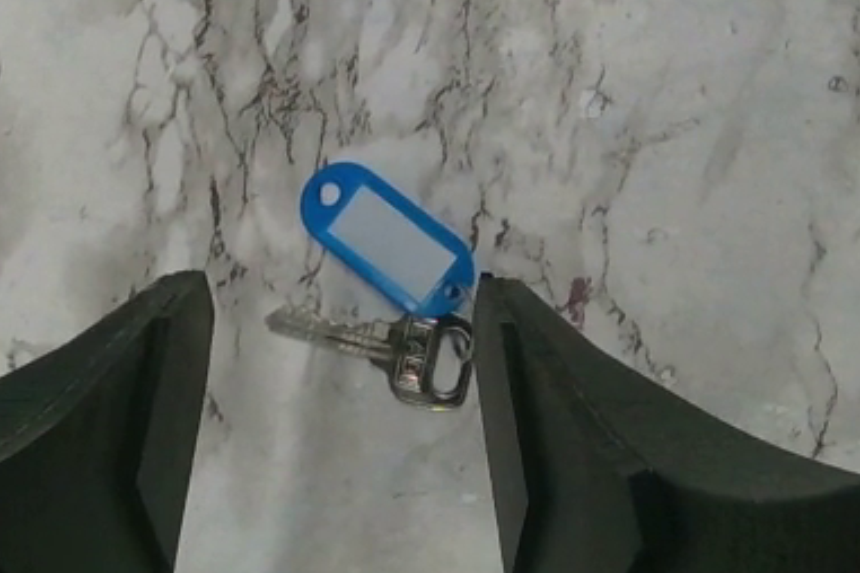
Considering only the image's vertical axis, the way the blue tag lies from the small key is up.
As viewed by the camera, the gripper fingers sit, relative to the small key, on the left.
